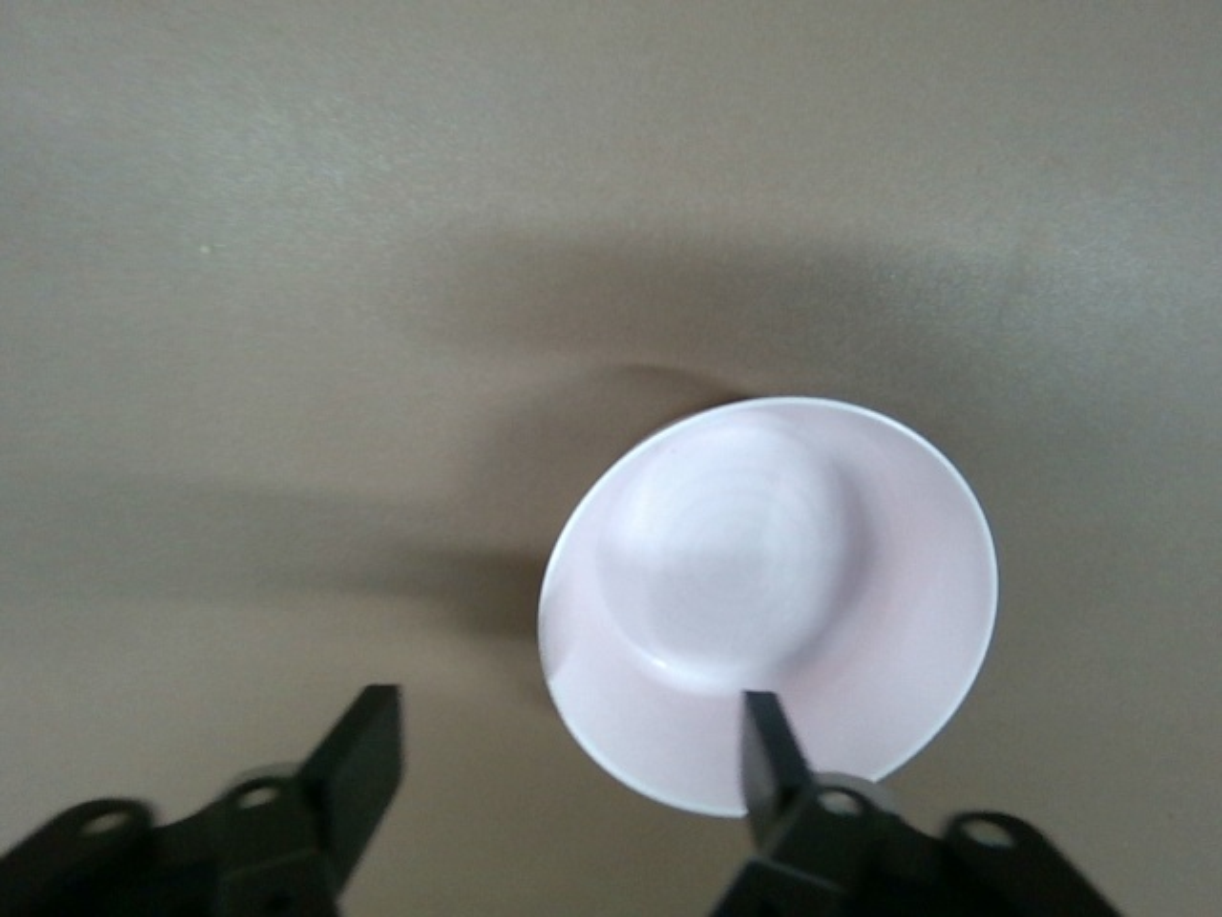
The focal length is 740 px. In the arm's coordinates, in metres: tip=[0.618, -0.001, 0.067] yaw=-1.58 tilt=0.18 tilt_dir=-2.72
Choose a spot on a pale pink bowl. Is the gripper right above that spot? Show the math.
Pale pink bowl: pixel (764, 595)
Spot straight below the gripper: (568, 665)
Offset right in the image ~ 0.061 m
Offset up in the image ~ 0.005 m
Image right, in the arm's axes = (cos(yaw), sin(yaw)) = (cos(-1.58), sin(-1.58)) = (-0.009, -1.000)
Image up, in the arm's axes = (-sin(yaw), cos(yaw)) = (1.000, -0.009)
Move = offset right * image right + offset up * image up = 0.061 * (-0.009, -1.000) + 0.005 * (1.000, -0.009) = (0.004, -0.061) m
New position = tip + move = (0.618, -0.001) + (0.004, -0.061) = (0.622, -0.062) m
Distance to move = sqrt(0.004**2 + (-0.061)**2) = 0.061 m
Lined up (within 0.02 m)? 0.061 >= 0.02, so no
